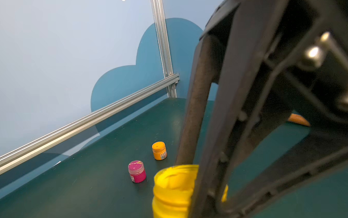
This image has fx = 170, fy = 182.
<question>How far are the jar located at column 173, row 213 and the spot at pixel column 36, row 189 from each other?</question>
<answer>46.4 centimetres</answer>
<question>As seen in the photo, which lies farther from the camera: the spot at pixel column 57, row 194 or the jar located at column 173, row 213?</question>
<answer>the spot at pixel column 57, row 194</answer>
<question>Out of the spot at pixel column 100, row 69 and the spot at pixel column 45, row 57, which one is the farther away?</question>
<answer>the spot at pixel column 100, row 69</answer>
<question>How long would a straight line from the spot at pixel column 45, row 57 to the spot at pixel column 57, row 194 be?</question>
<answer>32.7 centimetres</answer>
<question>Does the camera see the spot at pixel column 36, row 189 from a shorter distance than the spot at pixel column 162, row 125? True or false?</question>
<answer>true</answer>
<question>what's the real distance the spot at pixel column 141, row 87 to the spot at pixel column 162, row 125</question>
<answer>22.7 centimetres</answer>
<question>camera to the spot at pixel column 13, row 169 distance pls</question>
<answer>41.2 centimetres</answer>
